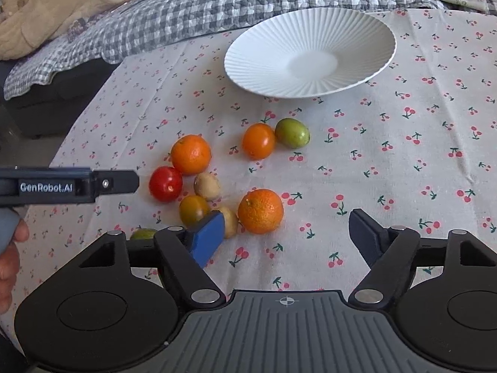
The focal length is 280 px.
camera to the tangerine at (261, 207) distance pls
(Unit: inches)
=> Roughly 8.2 in.
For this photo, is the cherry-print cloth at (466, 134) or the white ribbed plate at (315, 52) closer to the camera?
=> That would be the cherry-print cloth.
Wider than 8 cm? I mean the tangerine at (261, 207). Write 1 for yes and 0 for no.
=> 0
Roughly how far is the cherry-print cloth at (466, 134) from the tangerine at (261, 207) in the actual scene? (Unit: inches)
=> approx 8.4 in
